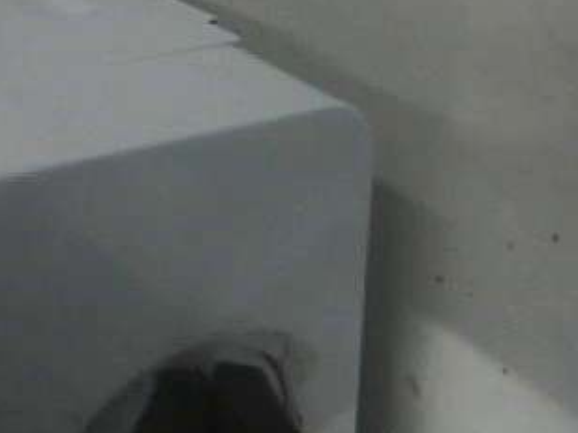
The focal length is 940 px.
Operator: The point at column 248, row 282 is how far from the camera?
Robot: Estimated at 0.118m.
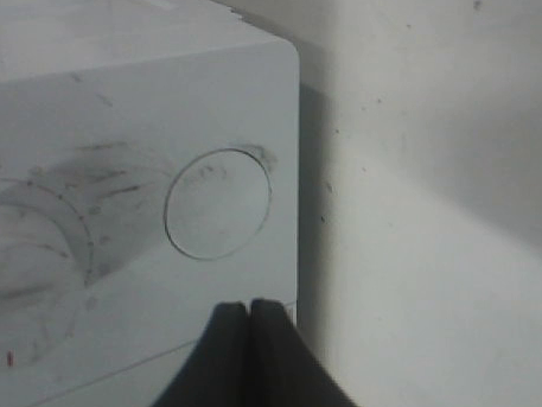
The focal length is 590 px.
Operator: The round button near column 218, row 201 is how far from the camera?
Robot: Estimated at 0.175m.
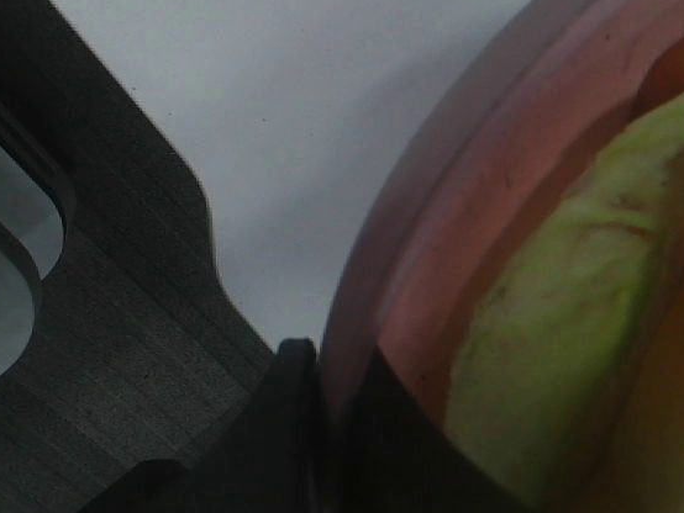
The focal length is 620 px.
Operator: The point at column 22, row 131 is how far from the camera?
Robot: Estimated at 0.696m.
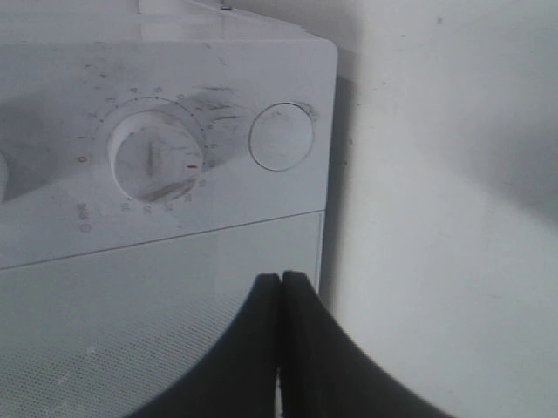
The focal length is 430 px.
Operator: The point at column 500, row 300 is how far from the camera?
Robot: Estimated at 0.164m.
